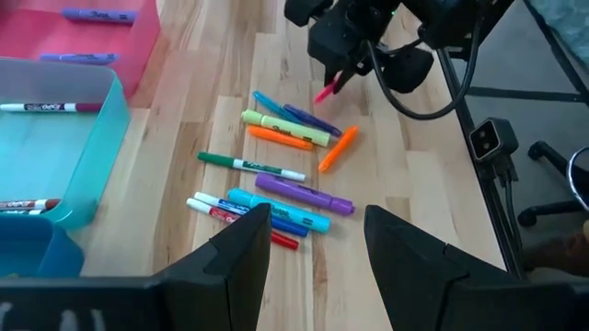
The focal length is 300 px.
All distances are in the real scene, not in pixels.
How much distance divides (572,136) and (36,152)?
7.046 feet

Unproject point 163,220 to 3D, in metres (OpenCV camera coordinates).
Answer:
(-0.150, 0.059, 0.337)

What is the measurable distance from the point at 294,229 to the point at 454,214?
20.3cm

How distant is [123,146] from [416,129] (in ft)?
1.30

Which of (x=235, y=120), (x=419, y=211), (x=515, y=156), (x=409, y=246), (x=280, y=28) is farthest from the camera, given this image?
(x=515, y=156)

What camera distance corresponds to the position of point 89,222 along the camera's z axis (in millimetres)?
327

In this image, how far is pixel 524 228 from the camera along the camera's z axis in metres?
1.31

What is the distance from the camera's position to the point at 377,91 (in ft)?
1.51

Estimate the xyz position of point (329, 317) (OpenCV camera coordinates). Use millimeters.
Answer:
(34, 153, 303)

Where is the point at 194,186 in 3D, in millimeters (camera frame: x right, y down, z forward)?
(-122, 22, 360)

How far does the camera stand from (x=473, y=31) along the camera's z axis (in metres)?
0.27

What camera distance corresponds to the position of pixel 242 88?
440mm

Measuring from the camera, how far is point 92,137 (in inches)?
12.19

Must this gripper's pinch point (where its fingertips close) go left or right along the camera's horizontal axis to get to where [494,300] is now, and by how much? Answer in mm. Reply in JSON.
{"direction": "right", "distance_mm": 22}

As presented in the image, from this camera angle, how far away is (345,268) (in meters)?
0.33

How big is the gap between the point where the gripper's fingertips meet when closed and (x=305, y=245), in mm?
237

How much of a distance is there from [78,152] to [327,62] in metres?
0.32

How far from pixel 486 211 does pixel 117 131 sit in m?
0.47

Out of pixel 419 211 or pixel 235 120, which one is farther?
pixel 235 120

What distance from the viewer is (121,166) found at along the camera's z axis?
14.30 inches

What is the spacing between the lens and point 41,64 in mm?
346

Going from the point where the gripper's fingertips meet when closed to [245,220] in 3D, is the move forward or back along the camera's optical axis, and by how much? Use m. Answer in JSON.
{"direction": "back", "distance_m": 0.021}

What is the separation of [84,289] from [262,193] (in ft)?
1.07

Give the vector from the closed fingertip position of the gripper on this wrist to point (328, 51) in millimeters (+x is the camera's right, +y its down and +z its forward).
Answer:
(23, -140, 198)

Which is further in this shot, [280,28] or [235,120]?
[280,28]

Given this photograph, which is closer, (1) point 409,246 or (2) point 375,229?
(1) point 409,246

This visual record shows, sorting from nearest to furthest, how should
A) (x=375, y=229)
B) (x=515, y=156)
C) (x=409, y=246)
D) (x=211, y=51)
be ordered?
(x=409, y=246), (x=375, y=229), (x=211, y=51), (x=515, y=156)
